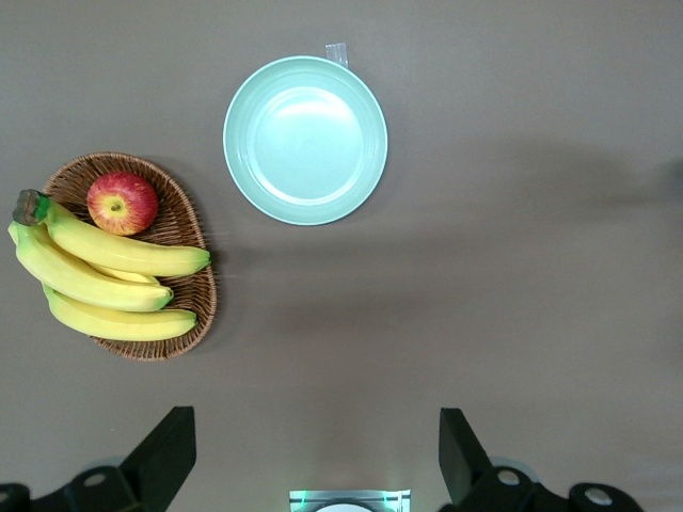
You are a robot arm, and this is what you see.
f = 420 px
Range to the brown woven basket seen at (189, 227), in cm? Looks like 52.5 cm.
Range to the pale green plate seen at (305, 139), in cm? Looks like 51.1 cm.
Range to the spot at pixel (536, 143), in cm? Looks like 51.5 cm.
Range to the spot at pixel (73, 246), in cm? Looks like 46.3 cm.
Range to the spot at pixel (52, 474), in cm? Looks like 65.0 cm.
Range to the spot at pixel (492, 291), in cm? Looks like 56.6 cm.
